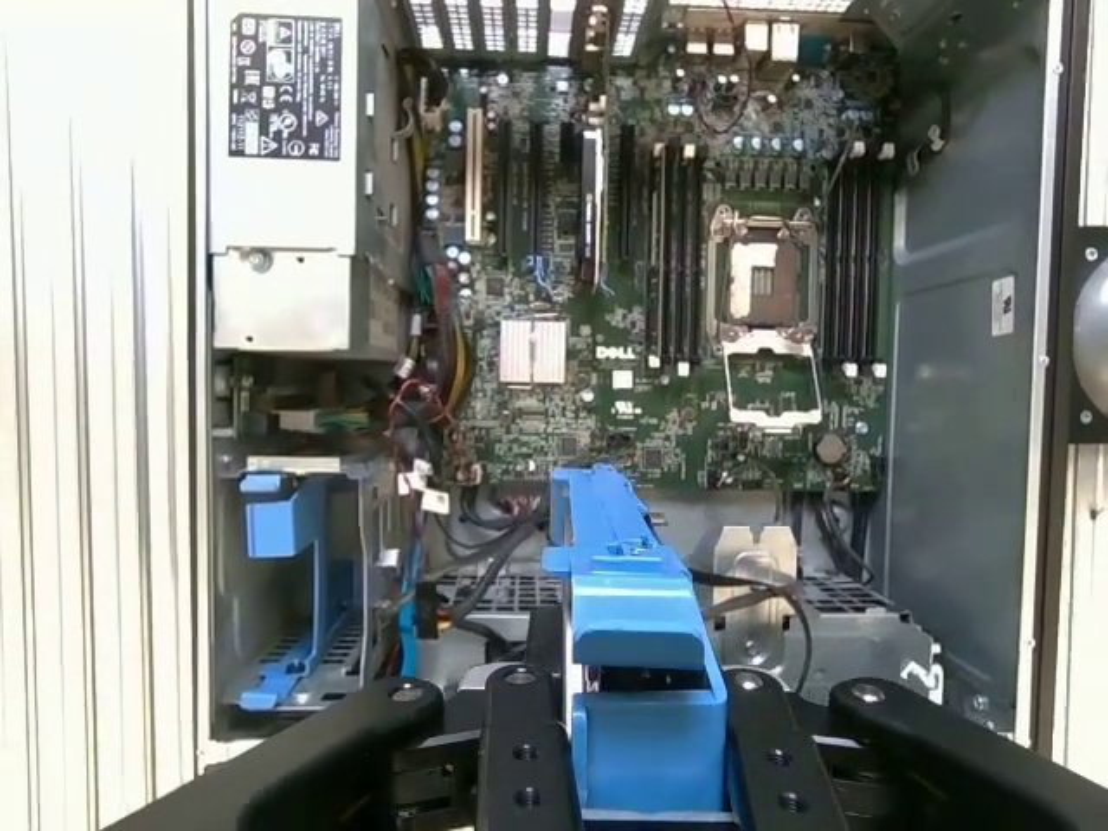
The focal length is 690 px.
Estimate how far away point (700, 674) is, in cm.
10.4
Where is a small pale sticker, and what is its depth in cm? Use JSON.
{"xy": [1003, 307], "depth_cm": 36.9}
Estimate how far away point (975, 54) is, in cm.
39.4
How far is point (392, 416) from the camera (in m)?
0.419
